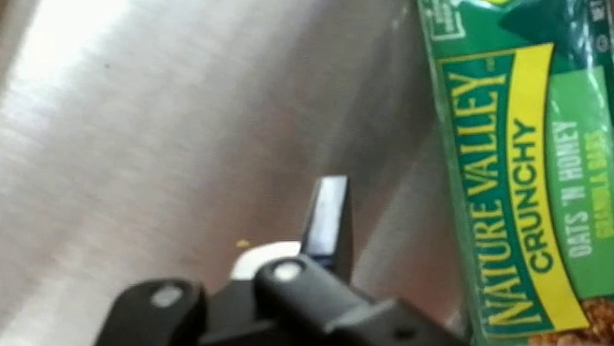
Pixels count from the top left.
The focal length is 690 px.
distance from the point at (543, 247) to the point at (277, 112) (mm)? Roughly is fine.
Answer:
71
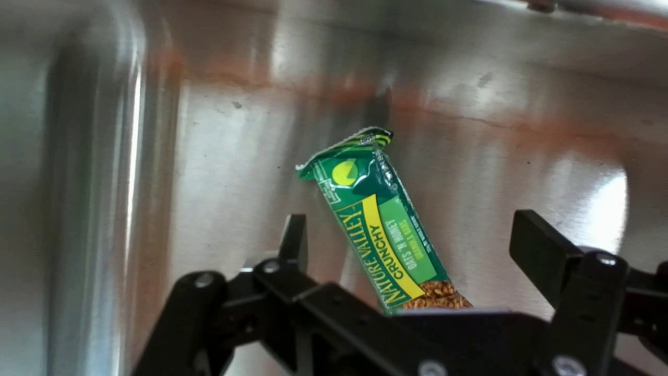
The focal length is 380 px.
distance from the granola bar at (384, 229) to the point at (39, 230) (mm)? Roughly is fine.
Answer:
164
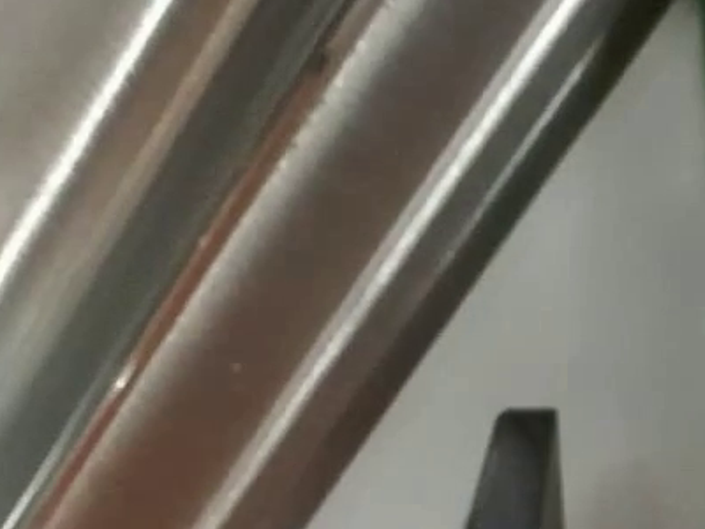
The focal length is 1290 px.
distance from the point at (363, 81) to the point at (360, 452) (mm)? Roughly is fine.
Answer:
61
